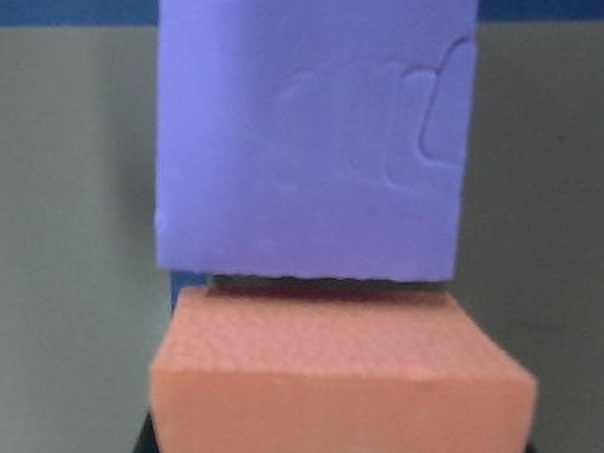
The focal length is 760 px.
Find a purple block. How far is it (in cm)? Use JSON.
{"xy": [313, 117], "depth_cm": 14.0}
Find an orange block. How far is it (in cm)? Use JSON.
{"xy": [337, 447], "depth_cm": 11.7}
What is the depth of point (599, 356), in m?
0.207
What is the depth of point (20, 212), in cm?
21.0
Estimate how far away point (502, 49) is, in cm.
19.4
